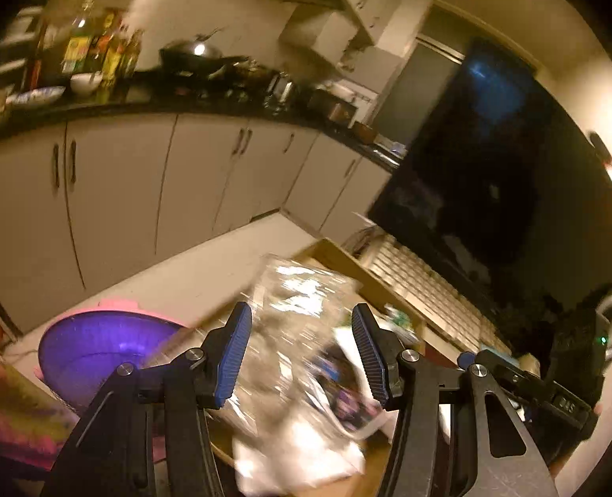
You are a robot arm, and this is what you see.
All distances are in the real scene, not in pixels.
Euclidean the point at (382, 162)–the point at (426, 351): 52.6 inches
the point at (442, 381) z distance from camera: 2.5 inches
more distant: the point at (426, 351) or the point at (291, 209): the point at (291, 209)
